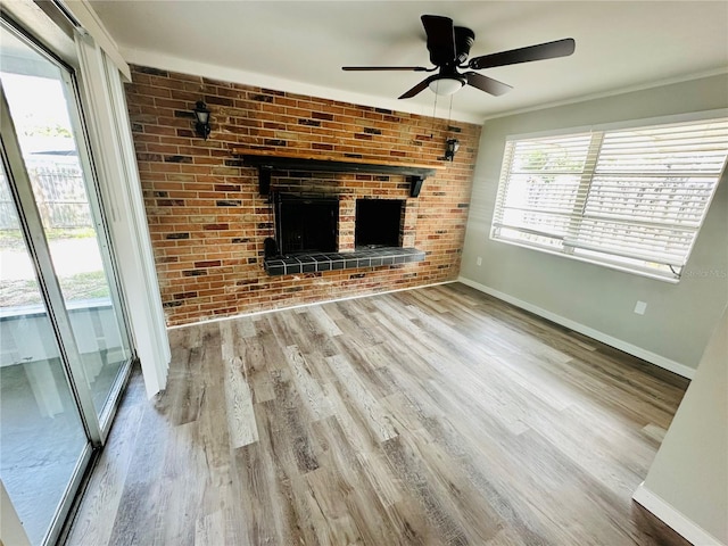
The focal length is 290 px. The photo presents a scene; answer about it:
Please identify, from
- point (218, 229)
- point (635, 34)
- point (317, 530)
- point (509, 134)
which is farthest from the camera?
point (509, 134)

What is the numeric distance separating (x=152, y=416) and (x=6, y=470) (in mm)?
645

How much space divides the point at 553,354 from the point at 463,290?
157 cm

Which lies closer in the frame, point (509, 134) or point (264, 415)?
point (264, 415)

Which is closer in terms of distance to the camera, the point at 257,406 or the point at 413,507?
the point at 413,507

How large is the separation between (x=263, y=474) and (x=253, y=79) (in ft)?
9.61

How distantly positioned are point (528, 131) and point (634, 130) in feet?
3.26

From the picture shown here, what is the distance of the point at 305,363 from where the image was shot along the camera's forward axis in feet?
7.39

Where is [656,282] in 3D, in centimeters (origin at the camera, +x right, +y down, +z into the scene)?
(249, 8, 244)

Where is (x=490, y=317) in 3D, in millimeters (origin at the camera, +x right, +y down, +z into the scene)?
(1415, 501, 3197)

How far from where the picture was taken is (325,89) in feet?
9.14

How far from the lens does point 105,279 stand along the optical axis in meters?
1.93

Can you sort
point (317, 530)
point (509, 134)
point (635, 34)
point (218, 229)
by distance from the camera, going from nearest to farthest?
point (317, 530) < point (635, 34) < point (218, 229) < point (509, 134)

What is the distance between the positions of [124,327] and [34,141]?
1355 millimetres

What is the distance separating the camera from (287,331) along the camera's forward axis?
2.72 m

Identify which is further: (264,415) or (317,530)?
(264,415)

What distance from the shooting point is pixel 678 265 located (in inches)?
91.7

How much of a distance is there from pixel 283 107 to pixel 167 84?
0.90 metres

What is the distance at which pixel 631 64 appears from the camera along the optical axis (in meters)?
2.01

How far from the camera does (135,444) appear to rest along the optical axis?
1540 mm

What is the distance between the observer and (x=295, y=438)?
160cm

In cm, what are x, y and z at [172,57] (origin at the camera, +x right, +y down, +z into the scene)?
(-148, -166, 221)

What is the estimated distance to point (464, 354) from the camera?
8.14 ft
